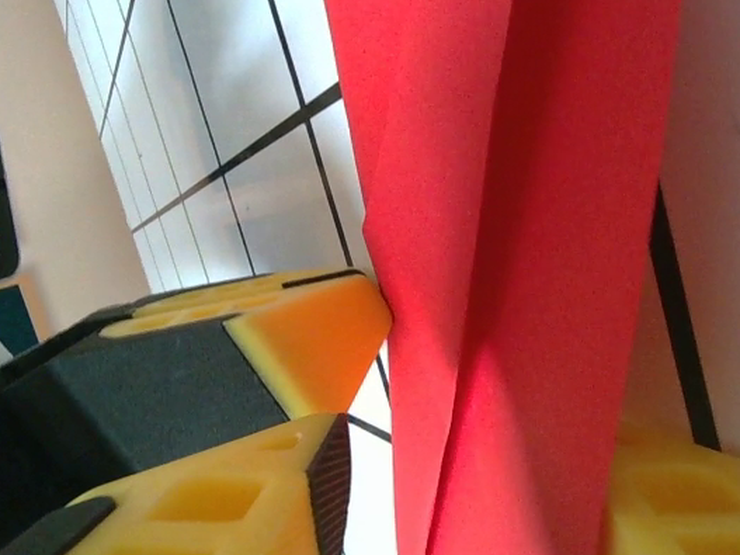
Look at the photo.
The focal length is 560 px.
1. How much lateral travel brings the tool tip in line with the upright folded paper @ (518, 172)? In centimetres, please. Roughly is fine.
1 centimeter to the right
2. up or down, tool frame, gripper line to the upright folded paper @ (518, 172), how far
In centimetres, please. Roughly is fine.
5 centimeters up
